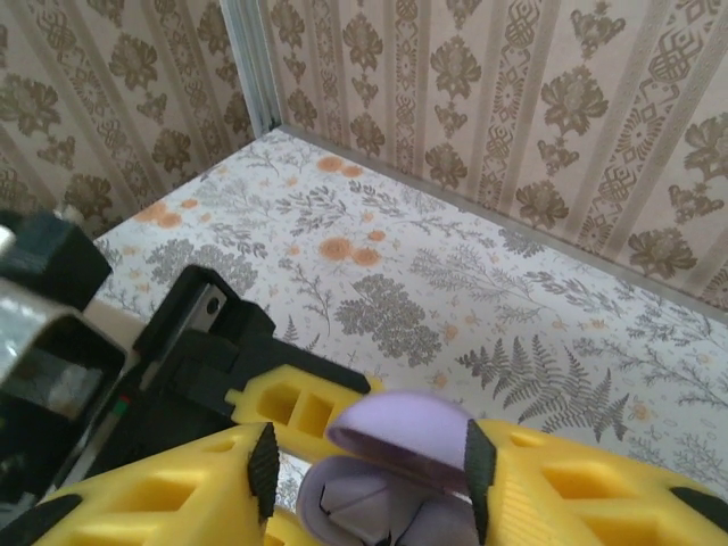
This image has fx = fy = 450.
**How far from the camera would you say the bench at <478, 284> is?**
~50.4 cm

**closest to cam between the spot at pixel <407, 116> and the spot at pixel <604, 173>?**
The spot at pixel <604, 173>

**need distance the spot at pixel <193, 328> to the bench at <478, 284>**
~40.4 cm

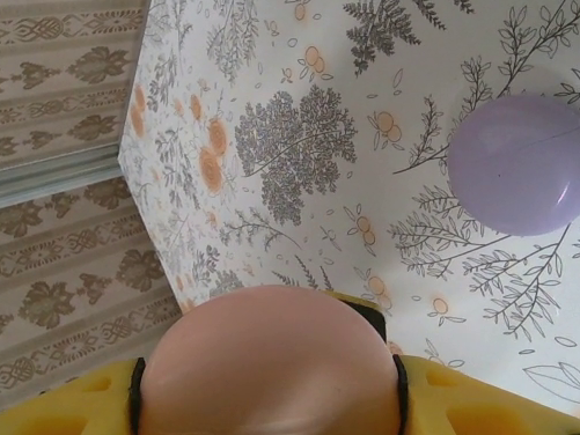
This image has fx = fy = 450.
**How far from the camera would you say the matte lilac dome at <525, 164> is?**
~15.1 cm

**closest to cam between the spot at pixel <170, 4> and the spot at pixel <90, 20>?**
The spot at pixel <170, 4>

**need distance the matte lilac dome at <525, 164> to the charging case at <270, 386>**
~11.8 cm

